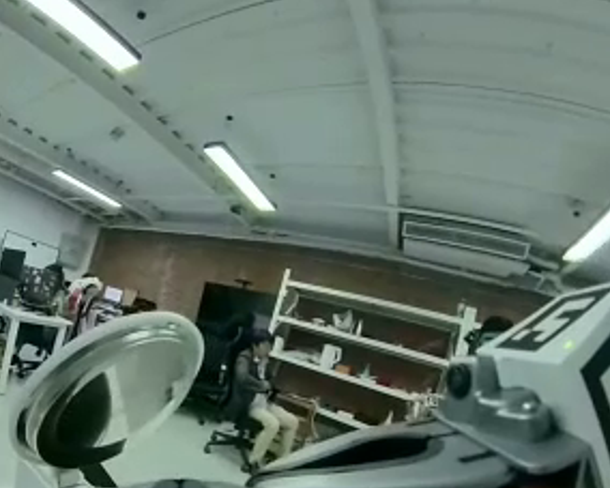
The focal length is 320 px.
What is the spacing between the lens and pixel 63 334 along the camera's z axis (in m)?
2.303

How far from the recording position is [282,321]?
393.9 cm

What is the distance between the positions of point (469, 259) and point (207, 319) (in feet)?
10.744

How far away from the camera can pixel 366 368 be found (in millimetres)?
3680

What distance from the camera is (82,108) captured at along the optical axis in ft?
9.147

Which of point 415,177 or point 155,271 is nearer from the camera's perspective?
point 415,177

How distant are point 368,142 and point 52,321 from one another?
3155mm

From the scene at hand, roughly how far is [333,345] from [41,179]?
4.918m

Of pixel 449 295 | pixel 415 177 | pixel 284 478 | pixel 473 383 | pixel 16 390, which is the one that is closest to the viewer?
pixel 284 478

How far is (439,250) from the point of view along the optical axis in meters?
3.759

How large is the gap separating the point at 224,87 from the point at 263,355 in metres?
2.352

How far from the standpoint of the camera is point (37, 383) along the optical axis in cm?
10.0

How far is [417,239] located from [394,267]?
2.579 ft

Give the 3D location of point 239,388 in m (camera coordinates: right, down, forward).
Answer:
(-0.523, 1.262, 2.645)

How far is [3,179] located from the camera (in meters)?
3.667

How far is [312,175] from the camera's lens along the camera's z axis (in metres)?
3.636

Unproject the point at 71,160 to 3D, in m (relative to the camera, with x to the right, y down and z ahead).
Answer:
(-3.062, -1.353, 3.759)

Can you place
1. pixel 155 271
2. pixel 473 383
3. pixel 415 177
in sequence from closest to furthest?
pixel 473 383, pixel 415 177, pixel 155 271

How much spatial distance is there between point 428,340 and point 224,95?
332.1cm

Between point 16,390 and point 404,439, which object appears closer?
point 404,439

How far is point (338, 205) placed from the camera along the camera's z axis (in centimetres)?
395.8

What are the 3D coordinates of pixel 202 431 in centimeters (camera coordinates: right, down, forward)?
(-98.0, 197.6, 293.7)

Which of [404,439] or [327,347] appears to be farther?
[327,347]
